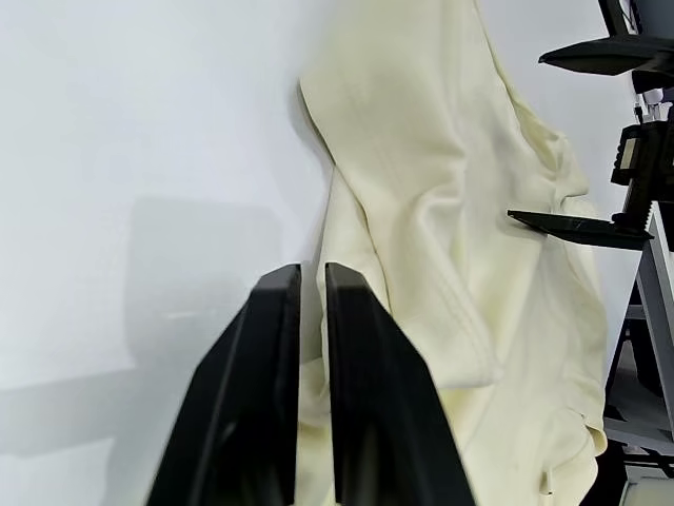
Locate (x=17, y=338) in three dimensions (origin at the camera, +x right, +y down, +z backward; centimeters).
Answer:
(-8.0, 1.7, -7.9)

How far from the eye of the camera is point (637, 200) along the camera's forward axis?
0.658 feet

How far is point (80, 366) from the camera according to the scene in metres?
0.086

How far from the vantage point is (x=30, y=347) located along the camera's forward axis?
80 mm

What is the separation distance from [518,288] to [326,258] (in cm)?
15.1

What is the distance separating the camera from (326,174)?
136 mm

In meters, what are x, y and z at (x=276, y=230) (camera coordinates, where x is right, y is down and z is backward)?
(-0.023, -0.015, -0.122)

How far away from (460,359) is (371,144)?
0.306 feet

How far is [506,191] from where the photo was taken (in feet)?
0.738

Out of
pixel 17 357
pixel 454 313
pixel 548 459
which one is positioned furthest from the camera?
pixel 548 459

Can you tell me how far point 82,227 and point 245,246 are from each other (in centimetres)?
4.6

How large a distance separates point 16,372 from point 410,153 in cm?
14.6

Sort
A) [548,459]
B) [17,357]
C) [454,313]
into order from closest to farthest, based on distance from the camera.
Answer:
[17,357] < [454,313] < [548,459]

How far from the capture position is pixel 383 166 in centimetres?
13.6

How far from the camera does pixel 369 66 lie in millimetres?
131

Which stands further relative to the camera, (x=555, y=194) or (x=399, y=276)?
(x=555, y=194)

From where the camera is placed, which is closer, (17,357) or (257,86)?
(17,357)

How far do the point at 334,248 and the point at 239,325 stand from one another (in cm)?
6.5

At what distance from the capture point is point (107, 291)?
0.091 meters

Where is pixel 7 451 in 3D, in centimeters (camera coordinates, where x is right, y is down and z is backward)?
(-8.0, 4.4, -7.5)

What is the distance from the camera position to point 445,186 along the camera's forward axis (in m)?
0.137

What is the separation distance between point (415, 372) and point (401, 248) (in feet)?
0.247

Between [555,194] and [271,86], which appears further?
[555,194]
